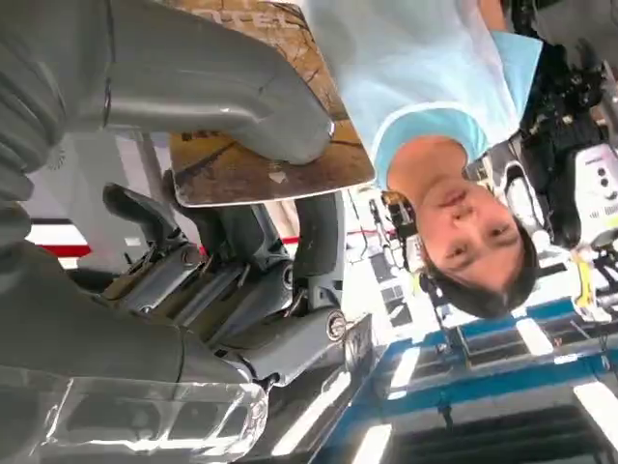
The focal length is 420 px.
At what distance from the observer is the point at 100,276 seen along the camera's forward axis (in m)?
1.29

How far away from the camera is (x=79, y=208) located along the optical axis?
134.6cm

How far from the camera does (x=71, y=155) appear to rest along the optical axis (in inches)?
53.28

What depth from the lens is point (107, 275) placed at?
1.30 metres

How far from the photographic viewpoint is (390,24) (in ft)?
2.33

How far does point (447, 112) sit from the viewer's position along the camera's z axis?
0.70 metres

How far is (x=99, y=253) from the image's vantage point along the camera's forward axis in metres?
1.34

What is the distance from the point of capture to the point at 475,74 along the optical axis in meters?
0.71
